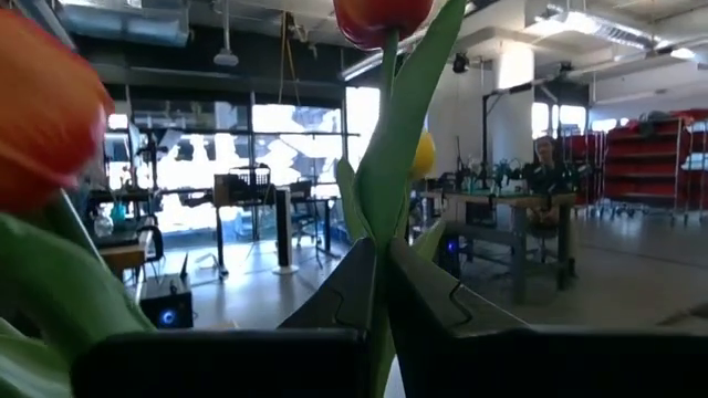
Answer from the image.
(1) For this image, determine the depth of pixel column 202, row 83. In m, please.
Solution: 4.28
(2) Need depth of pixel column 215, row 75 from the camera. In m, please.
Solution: 4.32
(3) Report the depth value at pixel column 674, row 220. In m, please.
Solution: 5.17
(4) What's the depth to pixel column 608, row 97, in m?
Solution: 5.15
